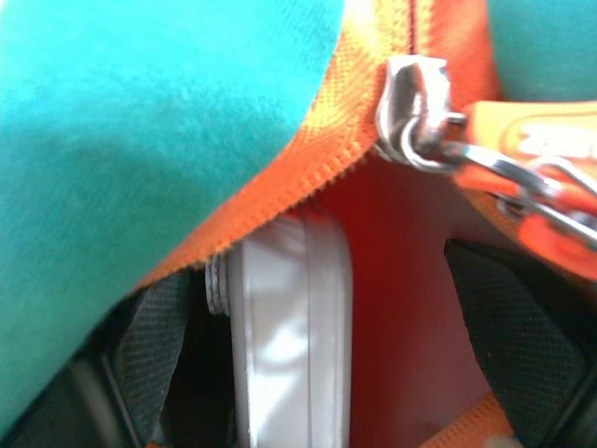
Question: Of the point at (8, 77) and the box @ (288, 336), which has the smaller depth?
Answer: The point at (8, 77)

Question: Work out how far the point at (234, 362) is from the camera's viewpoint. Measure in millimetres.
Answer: 75 mm

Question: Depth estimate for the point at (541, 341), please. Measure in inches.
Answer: 2.5 in

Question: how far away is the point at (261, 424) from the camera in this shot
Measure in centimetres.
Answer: 7.6 cm

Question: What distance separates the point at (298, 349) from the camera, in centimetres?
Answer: 7.4 cm

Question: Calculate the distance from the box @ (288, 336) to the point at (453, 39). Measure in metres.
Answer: 0.061 m

